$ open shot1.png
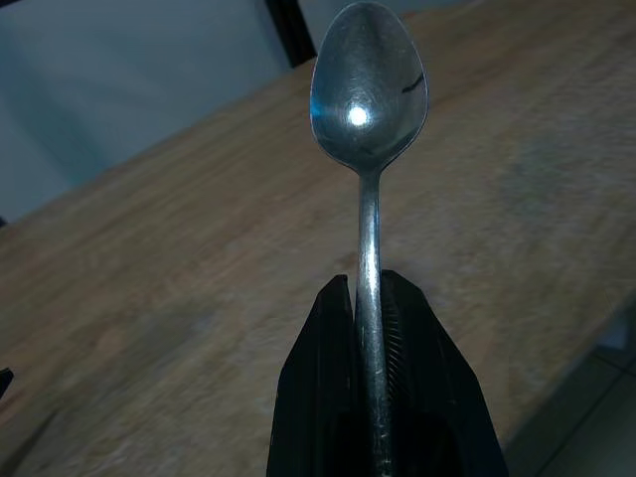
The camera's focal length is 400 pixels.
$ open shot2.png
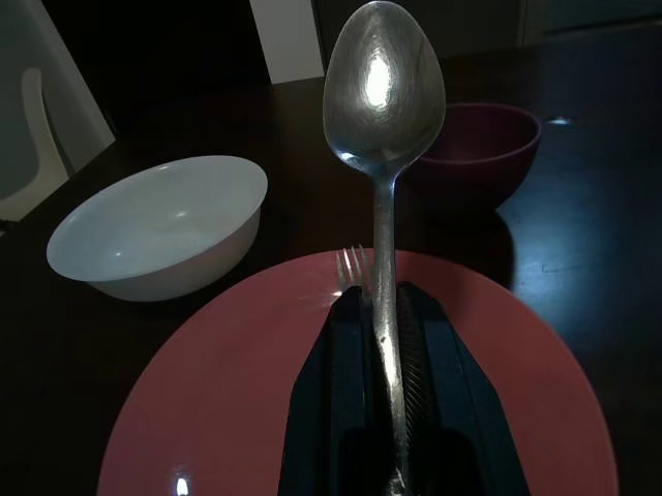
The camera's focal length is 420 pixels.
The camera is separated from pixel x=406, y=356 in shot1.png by 0.073 metres.
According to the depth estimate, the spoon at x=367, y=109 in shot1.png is 0.119 metres from the camera.
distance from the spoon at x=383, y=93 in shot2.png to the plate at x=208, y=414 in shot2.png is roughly 0.158 metres
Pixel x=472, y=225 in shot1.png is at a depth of 0.224 metres.
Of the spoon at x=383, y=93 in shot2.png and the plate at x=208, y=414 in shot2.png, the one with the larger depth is the plate.
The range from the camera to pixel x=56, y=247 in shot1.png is 0.423 metres.
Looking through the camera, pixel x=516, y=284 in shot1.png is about 0.182 metres away.
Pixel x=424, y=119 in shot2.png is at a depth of 0.126 metres.
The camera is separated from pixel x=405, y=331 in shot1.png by 0.078 metres.
